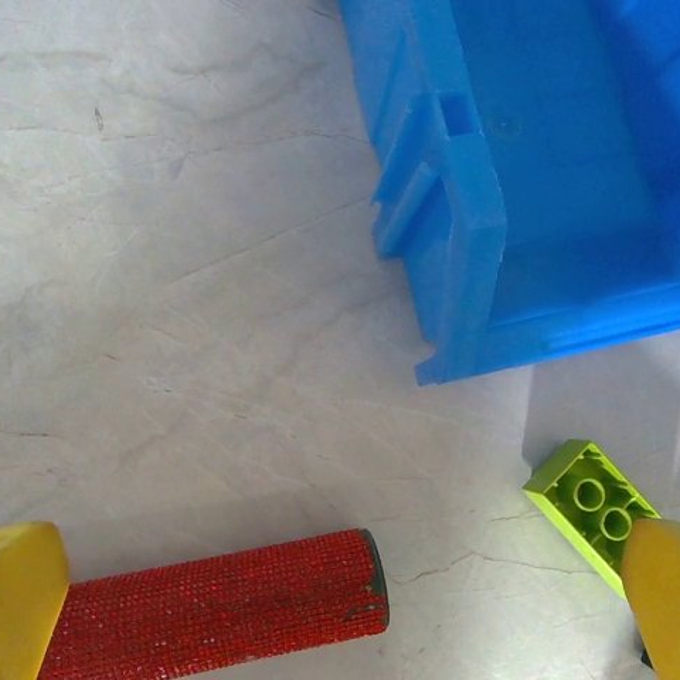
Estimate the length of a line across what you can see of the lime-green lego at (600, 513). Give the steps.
Physical span ≈ 3.5 cm
Edges: (570, 542), (632, 484)
Span in pixels = √((632 − 570)² + (542 − 484)²) = 85 px
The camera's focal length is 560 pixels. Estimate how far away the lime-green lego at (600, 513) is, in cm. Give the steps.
Distance = focal length × physical span ÷ span in pixels = 560 × 3.5 ÷ 85 = 23.1 cm
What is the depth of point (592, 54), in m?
0.273
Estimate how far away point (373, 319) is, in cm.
24.8
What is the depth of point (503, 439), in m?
0.246
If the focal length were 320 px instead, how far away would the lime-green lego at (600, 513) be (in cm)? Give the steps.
Distance = focal length × physical span ÷ span in pixels = 320 × 3.5 ÷ 85 = 13.2 cm
